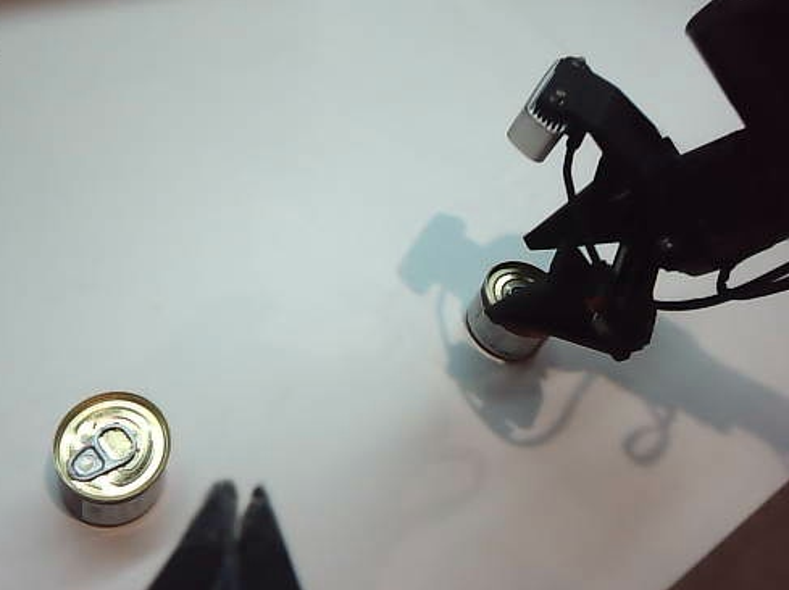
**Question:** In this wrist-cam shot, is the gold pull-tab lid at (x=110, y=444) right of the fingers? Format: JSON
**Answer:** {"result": false}

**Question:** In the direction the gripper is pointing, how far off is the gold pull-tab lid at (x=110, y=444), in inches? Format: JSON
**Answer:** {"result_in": 6.7}

